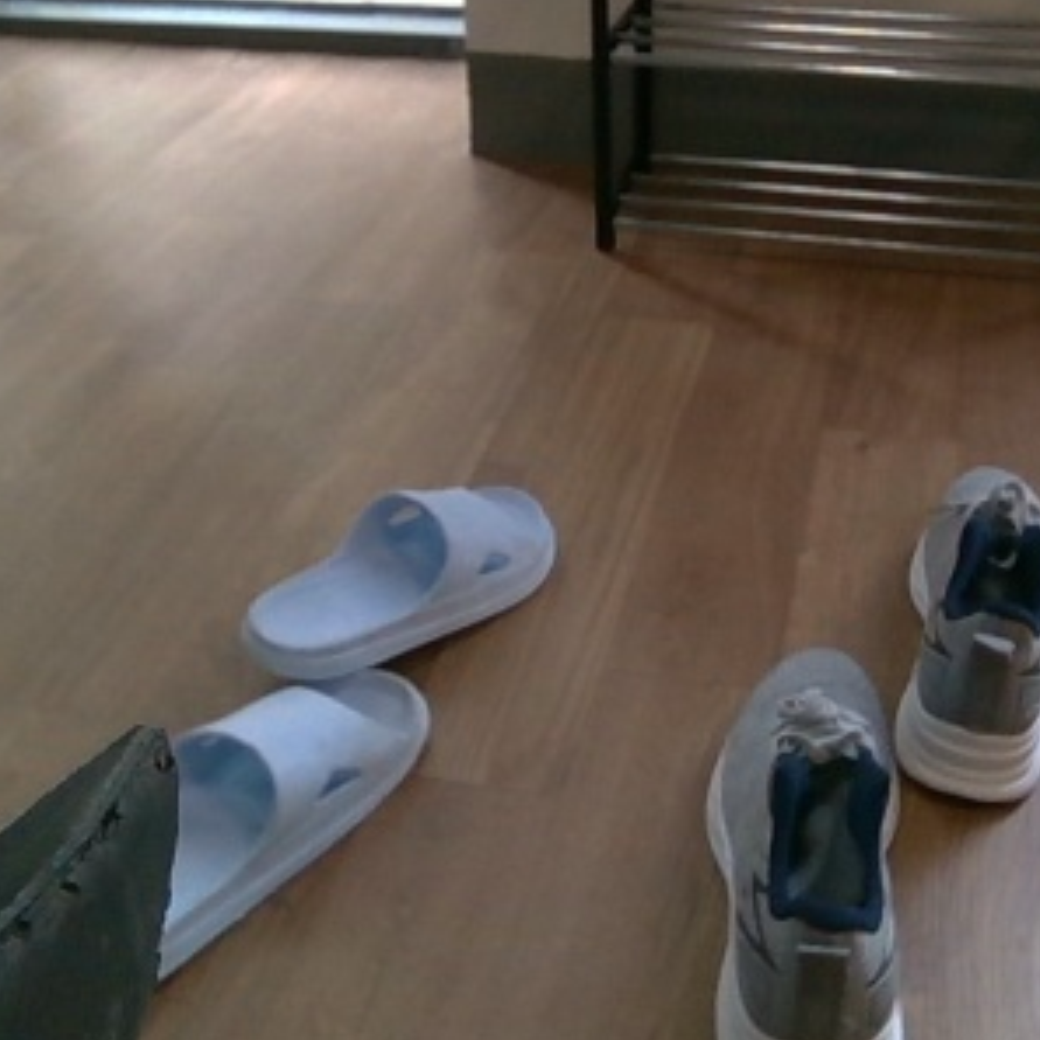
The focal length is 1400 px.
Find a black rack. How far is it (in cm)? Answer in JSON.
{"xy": [786, 201], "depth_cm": 146.0}
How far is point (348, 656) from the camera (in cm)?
79.9
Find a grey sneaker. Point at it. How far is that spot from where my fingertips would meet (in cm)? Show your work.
Where the fingertips would meet: at (750, 774), depth ≈ 10.0 cm
Grey sneaker: at (800, 814), depth ≈ 57.7 cm
Forward = object depth - fingertip depth = 57.7 - 10.0 = 47.7 cm
Right of the fingertips ≈ 5.8 cm
Down from the fingertips ≈ 12.4 cm
Distance = √(forward² + right² + down²) = √(47.7² + 5.8² + 12.4²) = 49.6 cm
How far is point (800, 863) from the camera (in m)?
0.576
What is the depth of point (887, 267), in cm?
132.2
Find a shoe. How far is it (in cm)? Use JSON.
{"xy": [985, 576], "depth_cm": 73.7}
